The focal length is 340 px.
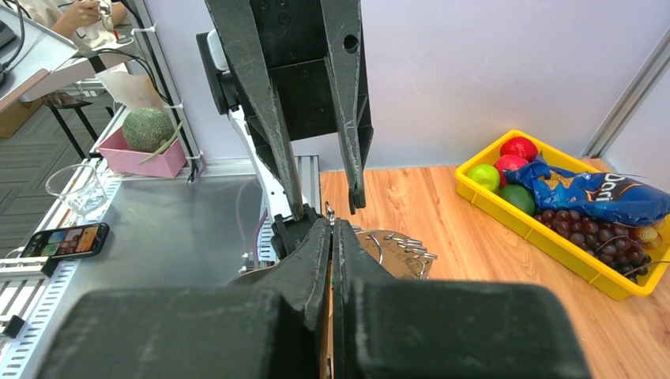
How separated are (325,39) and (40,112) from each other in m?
3.182

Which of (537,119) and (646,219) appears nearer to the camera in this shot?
(646,219)

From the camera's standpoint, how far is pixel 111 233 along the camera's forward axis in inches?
27.30

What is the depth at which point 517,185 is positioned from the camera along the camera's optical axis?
27.28 inches

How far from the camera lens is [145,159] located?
0.751 metres

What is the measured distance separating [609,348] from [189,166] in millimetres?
893

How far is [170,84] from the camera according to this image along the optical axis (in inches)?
26.45

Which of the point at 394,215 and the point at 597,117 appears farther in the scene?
the point at 597,117

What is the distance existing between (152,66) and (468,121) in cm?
69.0

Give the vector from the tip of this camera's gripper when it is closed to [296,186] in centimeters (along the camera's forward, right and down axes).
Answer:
(1.2, -1.1, -1.8)

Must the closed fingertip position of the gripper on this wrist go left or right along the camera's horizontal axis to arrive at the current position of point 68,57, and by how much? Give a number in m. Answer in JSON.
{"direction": "left", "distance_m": 0.286}

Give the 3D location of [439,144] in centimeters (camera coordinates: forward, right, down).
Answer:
(85.1, 27.2, -10.9)

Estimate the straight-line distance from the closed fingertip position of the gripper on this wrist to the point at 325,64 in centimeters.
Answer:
10.0

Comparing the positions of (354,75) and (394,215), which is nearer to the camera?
(354,75)

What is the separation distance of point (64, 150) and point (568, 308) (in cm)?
267.3

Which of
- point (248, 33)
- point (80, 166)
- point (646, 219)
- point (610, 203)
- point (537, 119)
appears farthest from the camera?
point (537, 119)

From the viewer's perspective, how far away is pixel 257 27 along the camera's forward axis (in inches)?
7.00

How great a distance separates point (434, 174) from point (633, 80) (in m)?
0.478

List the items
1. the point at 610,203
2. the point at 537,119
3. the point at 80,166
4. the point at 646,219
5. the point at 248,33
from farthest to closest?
the point at 537,119
the point at 80,166
the point at 610,203
the point at 646,219
the point at 248,33

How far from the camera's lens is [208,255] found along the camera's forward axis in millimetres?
655

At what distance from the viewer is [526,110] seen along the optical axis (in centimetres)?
79.0

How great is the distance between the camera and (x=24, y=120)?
7.922ft

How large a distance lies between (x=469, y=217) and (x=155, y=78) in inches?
27.34

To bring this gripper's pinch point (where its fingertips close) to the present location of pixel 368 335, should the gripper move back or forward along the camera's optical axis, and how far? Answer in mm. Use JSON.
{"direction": "back", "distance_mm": 117}

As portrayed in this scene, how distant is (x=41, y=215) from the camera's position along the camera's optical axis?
5.818ft

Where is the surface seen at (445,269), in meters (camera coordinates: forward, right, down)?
(0.630, 0.212, 0.153)

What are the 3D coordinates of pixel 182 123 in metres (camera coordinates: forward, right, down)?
(0.735, -0.323, -0.139)
